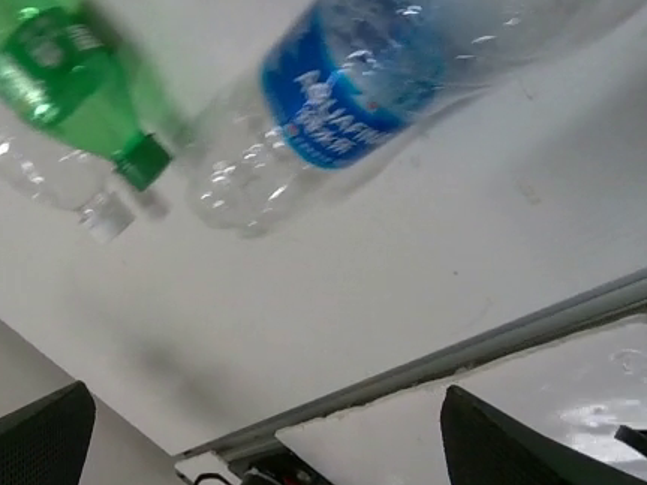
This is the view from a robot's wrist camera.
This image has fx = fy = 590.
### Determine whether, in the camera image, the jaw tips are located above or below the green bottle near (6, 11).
In the camera image, the jaw tips are below the green bottle near (6, 11).

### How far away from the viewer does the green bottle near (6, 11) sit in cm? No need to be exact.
Roughly 30 cm from the viewpoint.

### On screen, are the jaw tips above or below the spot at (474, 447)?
In the image, the jaw tips are above the spot at (474, 447).

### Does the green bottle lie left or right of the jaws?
It's left for the green bottle.

